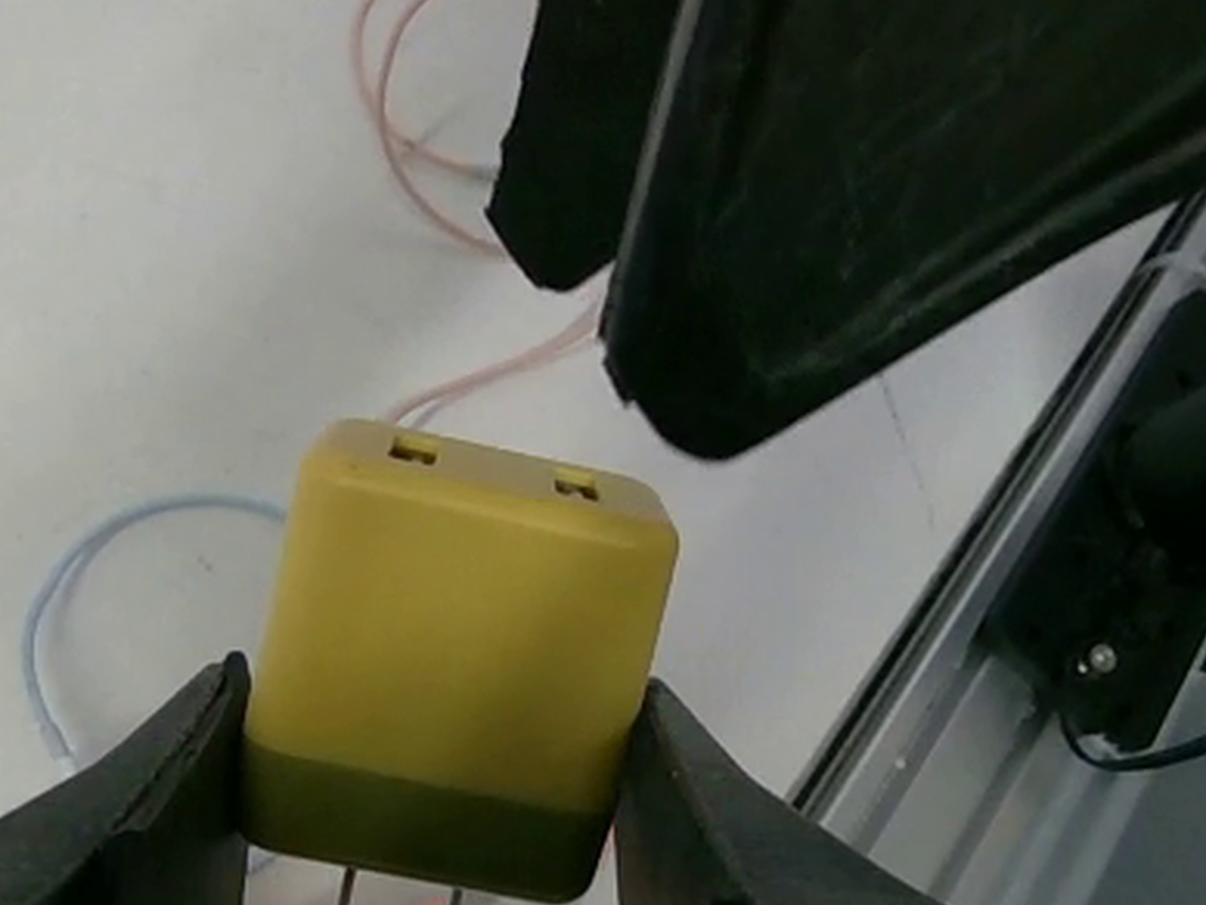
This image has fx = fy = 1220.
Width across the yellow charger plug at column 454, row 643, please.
3.9 cm
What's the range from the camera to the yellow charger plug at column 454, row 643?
12.3 cm
